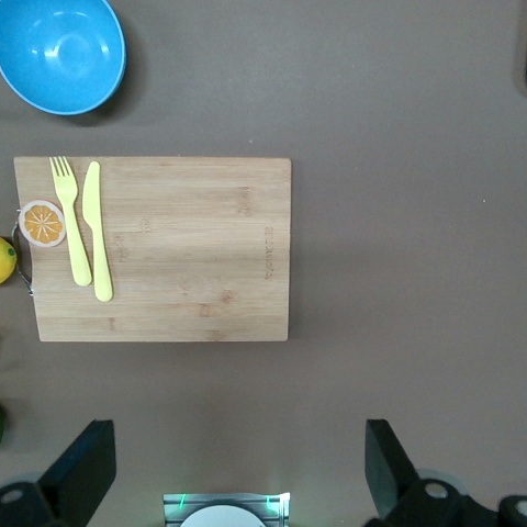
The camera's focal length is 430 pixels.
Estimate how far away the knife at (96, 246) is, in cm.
53.3
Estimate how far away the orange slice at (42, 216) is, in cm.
53.3
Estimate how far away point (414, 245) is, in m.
0.557
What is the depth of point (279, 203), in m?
0.523
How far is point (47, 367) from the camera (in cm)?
58.2
